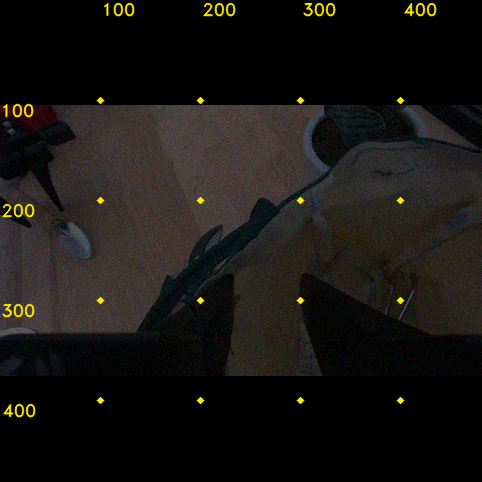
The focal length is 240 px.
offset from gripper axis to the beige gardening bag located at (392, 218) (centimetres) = 7.8 right, then 1.8 up
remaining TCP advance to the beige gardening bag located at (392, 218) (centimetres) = 4.4
